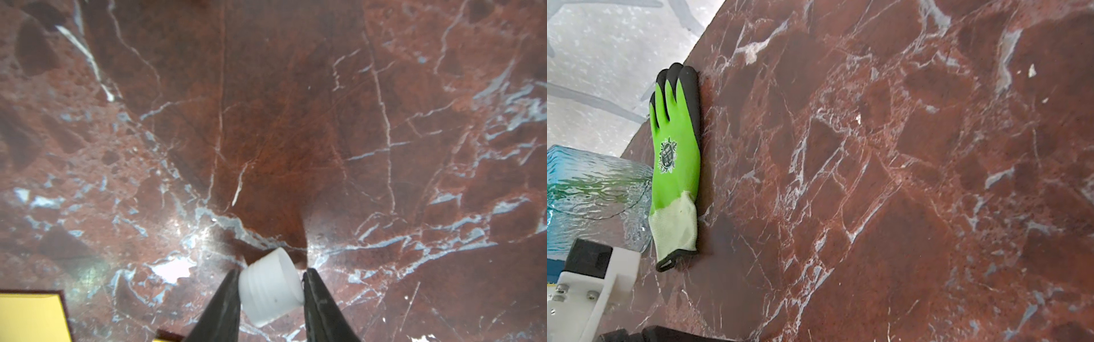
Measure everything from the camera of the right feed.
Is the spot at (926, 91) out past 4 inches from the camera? Yep.
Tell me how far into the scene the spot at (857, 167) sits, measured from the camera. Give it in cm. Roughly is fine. That's 23 centimetres.
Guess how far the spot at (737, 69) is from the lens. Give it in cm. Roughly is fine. 37 centimetres or so.
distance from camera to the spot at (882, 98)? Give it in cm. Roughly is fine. Roughly 23 centimetres from the viewpoint.
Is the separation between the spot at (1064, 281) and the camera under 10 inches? Yep.
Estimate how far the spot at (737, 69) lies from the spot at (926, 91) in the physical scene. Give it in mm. About 227 millimetres apart.
